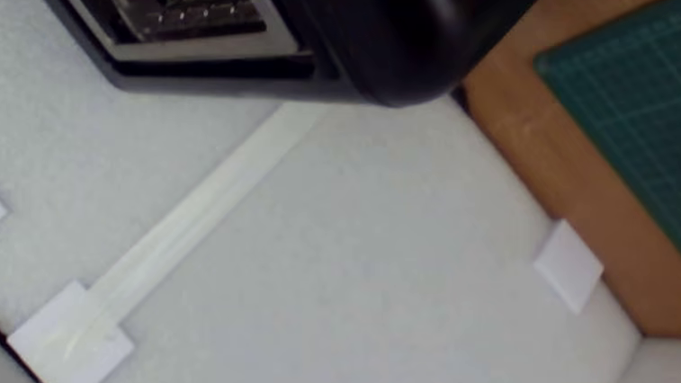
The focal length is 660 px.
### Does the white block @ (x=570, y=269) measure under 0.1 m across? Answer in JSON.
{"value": true}

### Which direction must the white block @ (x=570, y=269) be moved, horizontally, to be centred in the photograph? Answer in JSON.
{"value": "left"}

